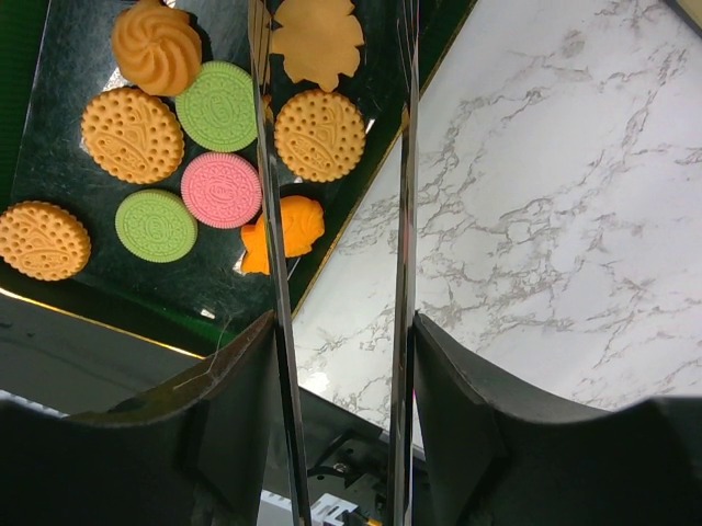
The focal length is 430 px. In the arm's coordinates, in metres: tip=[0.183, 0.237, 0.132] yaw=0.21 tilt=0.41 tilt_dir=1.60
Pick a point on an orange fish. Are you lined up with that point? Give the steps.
Orange fish: pixel (303, 216)
Going straight down, the gripper lands at: (330, 214)
Offset right in the image ≈ -0.015 m
Offset up in the image ≈ 0.003 m
Image right, in the arm's axes = (cos(yaw), sin(yaw)) = (cos(0.21), sin(0.21)) = (0.978, 0.208)
Image up, in the arm's axes = (-sin(yaw), cos(yaw)) = (-0.208, 0.978)
Move = offset right · image right + offset up · image up = -0.015 · (0.978, 0.208) + 0.003 · (-0.208, 0.978) = (-0.015, 0.000) m
New position = tip + move = (0.183, 0.237) + (-0.015, 0.000) = (0.168, 0.237) m
Length of the move = √((-0.015)² + 0.000²) = 0.015 m
Lined up (within 0.02 m)? 0.015 < 0.02, so yes
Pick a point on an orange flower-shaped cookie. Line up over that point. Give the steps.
Orange flower-shaped cookie: pixel (320, 35)
Going straight down, the gripper lands at: (330, 214)
Offset right in the image ≈ -0.002 m
Offset up in the image ≈ 0.092 m
Image right, in the arm's axes = (cos(yaw), sin(yaw)) = (cos(0.21), sin(0.21)) = (0.978, 0.208)
Image up, in the arm's axes = (-sin(yaw), cos(yaw)) = (-0.208, 0.978)
Move = offset right · image right + offset up · image up = -0.002 · (0.978, 0.208) + 0.092 · (-0.208, 0.978) = (-0.021, 0.090) m
New position = tip + move = (0.183, 0.237) + (-0.021, 0.090) = (0.162, 0.327) m
Length of the move = √((-0.021)² + 0.090²) = 0.092 m
Lined up before the move (within 0.02 m)? 0.092 ≥ 0.02, so no
